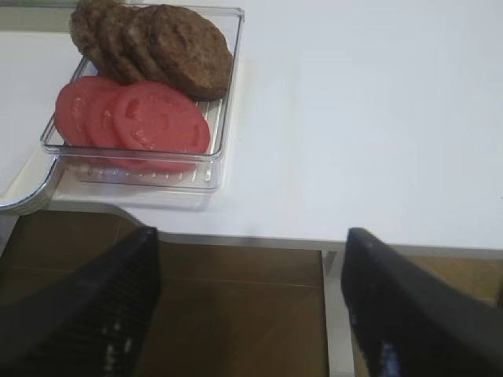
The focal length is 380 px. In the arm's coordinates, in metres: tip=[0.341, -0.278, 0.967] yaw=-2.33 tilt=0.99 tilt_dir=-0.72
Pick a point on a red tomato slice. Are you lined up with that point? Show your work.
Red tomato slice: pixel (75, 96)
Spot straight below the gripper: (264, 350)
Error right in the picture: about -0.140 m
Error up in the picture: about 0.173 m
Picture right, in the arm's axes = (cos(yaw), sin(yaw)) = (cos(-2.33), sin(-2.33)) = (-0.688, -0.725)
Picture up, in the arm's axes = (-sin(yaw), cos(yaw)) = (0.725, -0.688)
Move = error right * picture right + error up * picture up = -0.140 * (-0.688, -0.725) + 0.173 * (0.725, -0.688) = (0.222, -0.018) m
Target = tip + move = (0.341, -0.278) + (0.222, -0.018) = (0.563, -0.296) m
Distance to move = sqrt(0.222^2 + (-0.018)^2) = 0.223 m
Lined up (within 0.02 m)? 0.223 >= 0.02, so no
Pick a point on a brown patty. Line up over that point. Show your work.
Brown patty: pixel (187, 45)
Spot straight below the gripper: (264, 350)
Error right in the picture: about -0.063 m
Error up in the picture: about 0.245 m
Picture right, in the arm's axes = (cos(yaw), sin(yaw)) = (cos(-2.33), sin(-2.33)) = (-0.688, -0.725)
Picture up, in the arm's axes = (-sin(yaw), cos(yaw)) = (0.725, -0.688)
Move = error right * picture right + error up * picture up = -0.063 * (-0.688, -0.725) + 0.245 * (0.725, -0.688) = (0.221, -0.123) m
Target = tip + move = (0.341, -0.278) + (0.221, -0.123) = (0.562, -0.401) m
Distance to move = sqrt(0.221^2 + (-0.123)^2) = 0.253 m
Lined up to begin with (within 0.02 m)? 0.253 >= 0.02, so no
